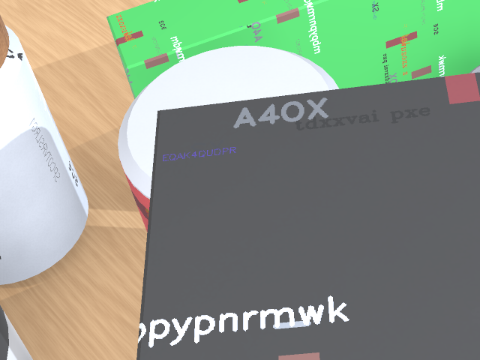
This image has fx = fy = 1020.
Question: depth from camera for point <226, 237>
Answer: It's 17.8 centimetres away.

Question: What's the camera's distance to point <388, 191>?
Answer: Its depth is about 17.8 centimetres.

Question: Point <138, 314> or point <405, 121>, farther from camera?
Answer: The farther one is point <138, 314>.

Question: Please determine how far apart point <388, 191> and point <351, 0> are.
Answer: Approximately 22.8 centimetres.

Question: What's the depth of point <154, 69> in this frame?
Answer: Close to 38.8 centimetres.

